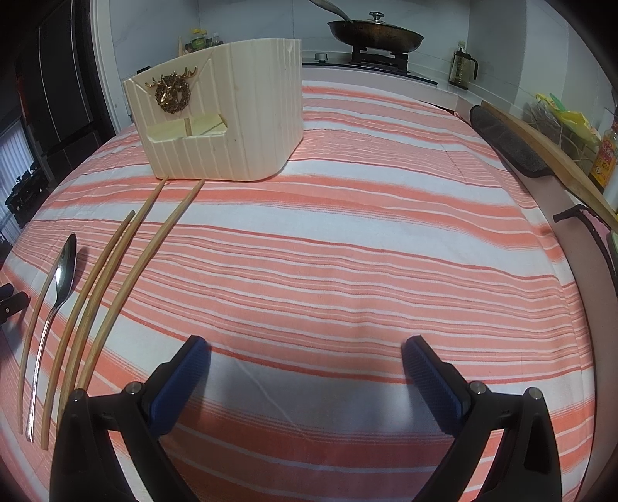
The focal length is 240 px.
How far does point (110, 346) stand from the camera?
105 mm

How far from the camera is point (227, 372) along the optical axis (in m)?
0.10

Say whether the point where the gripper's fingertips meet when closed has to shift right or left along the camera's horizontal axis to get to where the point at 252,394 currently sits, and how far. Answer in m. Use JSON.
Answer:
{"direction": "left", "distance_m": 0.026}

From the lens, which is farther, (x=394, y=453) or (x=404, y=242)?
(x=404, y=242)

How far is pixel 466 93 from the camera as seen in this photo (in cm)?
44.9

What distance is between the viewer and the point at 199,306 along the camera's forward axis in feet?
0.41

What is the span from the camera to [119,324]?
115 mm

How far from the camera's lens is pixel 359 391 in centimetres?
9.8

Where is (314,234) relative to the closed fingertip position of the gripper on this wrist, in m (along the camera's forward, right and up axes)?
(0.027, 0.005, 0.058)

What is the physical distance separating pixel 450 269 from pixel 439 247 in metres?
0.02

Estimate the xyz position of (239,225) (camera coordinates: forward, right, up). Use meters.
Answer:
(0.163, -0.047, 0.030)

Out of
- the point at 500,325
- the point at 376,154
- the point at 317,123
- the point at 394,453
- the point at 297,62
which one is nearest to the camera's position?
the point at 394,453

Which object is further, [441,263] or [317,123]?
[317,123]

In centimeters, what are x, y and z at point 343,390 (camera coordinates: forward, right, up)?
(9.9, 1.8, -5.8)

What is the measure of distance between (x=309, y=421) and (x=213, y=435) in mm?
46

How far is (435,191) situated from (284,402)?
0.20 meters

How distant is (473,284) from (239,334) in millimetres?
148

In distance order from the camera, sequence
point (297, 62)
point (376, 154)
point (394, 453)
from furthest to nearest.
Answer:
point (376, 154) > point (297, 62) > point (394, 453)

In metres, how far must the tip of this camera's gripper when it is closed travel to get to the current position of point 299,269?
0.04

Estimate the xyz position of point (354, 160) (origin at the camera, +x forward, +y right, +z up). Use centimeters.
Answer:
(21.4, 4.8, 10.5)

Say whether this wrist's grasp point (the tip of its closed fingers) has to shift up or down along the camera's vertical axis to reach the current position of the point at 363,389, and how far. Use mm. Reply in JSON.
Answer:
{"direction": "down", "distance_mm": 21}

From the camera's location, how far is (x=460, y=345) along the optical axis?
0.11m

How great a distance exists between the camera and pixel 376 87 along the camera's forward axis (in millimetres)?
415

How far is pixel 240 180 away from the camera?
0.20 metres

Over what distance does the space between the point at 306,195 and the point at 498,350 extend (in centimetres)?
17.5

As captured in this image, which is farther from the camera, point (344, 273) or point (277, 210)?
point (277, 210)

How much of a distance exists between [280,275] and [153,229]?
119mm
